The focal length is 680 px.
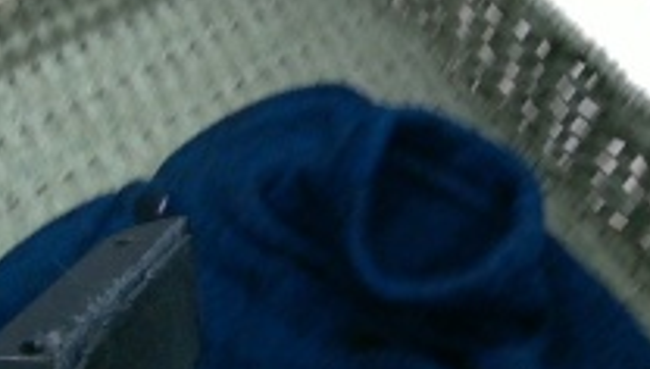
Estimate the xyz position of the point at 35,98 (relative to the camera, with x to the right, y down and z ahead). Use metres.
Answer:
(-0.106, -0.032, 0.265)

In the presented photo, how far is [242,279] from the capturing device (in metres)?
0.198

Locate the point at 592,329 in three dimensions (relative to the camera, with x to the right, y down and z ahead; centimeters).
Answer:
(7.5, 4.1, 18.1)

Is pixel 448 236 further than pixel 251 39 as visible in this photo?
No

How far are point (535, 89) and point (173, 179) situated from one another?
4.61 inches

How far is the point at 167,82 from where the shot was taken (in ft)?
0.863

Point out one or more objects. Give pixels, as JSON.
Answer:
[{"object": "crumpled blue cloth", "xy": [423, 354]}]

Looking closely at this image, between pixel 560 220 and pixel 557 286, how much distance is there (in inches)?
1.31

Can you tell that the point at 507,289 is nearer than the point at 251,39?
Yes

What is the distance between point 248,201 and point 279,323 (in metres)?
0.037

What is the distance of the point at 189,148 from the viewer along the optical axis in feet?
0.745

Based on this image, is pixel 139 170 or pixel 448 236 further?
pixel 139 170

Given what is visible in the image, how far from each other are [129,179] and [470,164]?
121mm

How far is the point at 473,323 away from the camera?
0.166 metres

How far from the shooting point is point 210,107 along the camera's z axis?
25.5 cm

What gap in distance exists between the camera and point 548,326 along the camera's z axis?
0.607 ft

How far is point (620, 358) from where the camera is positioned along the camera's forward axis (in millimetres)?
177

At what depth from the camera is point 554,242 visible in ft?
0.650
